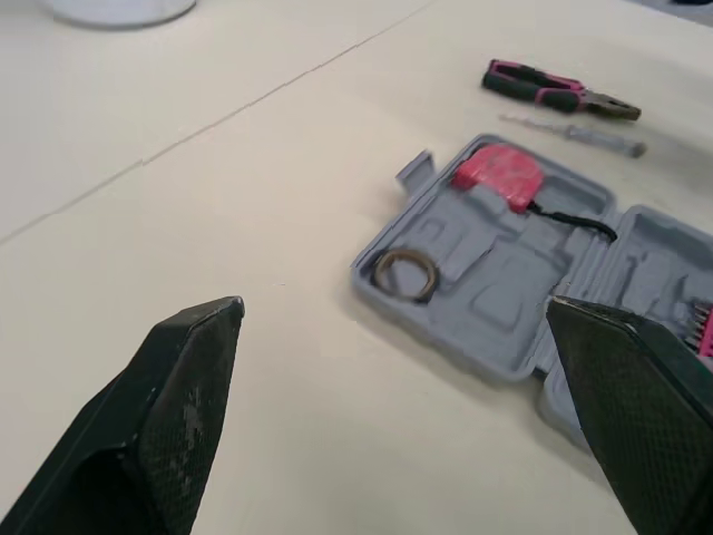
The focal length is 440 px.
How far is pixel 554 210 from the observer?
1.091ft

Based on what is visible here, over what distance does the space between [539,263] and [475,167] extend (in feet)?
0.293

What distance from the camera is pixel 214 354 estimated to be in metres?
0.080

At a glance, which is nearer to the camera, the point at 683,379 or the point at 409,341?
the point at 683,379

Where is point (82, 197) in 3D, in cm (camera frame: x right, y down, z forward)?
(-19.5, -5.0, 30.6)

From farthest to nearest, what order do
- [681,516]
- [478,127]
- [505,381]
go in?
[478,127] > [505,381] > [681,516]

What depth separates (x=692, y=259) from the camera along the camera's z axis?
1.019ft

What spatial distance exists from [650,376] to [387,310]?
196 millimetres

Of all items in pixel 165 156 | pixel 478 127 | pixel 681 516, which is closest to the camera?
pixel 681 516

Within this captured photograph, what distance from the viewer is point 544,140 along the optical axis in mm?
402

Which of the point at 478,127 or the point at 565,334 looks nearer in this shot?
the point at 565,334

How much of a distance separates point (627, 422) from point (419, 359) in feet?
0.594

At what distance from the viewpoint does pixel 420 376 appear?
0.244 meters

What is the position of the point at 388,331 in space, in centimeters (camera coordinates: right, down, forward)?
(1.7, 3.7, 25.9)

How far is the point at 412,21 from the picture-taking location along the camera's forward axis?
1.740 ft

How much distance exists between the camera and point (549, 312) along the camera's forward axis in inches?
4.03

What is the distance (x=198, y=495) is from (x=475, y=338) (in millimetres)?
207

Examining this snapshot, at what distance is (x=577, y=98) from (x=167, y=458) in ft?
1.558

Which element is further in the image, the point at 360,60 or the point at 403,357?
the point at 360,60

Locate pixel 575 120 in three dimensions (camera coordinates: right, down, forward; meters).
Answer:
(0.212, -0.145, 0.427)

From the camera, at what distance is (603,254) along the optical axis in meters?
0.292

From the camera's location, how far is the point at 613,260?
0.287 meters
